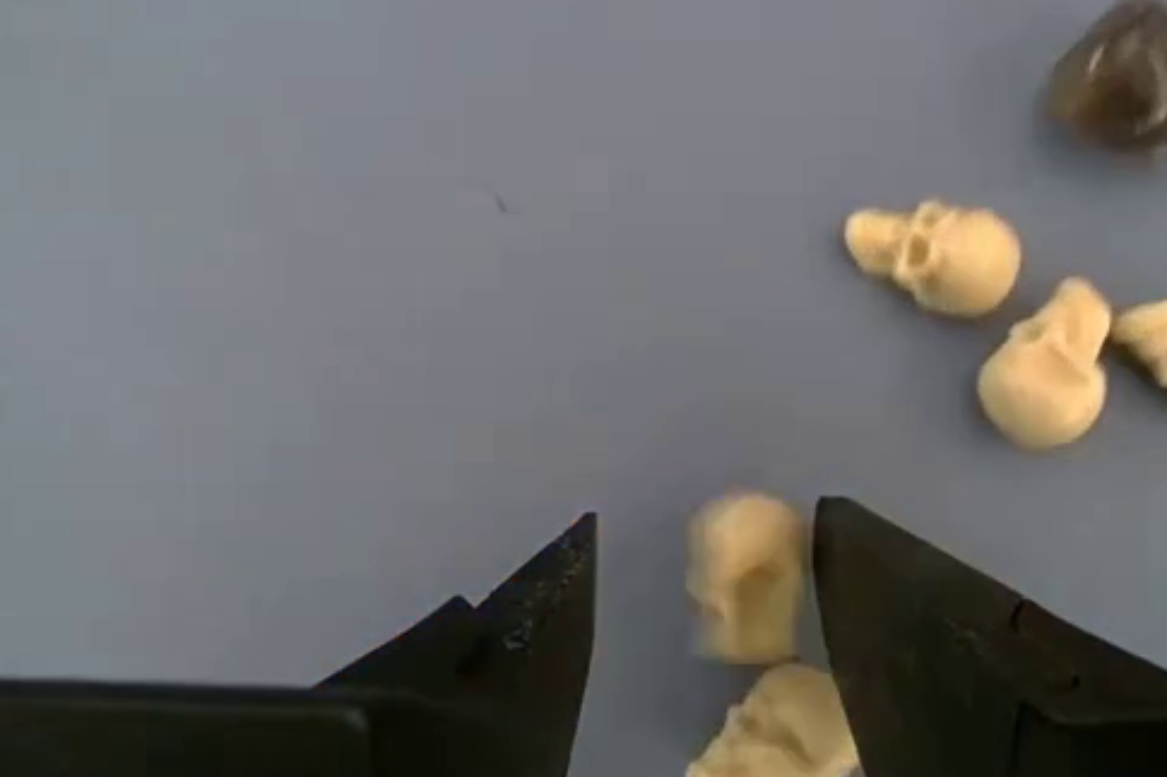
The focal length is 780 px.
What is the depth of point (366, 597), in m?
0.119
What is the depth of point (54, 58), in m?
0.137
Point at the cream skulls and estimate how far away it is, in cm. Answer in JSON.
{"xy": [934, 258], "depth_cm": 11.2}
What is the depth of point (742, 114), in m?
0.128
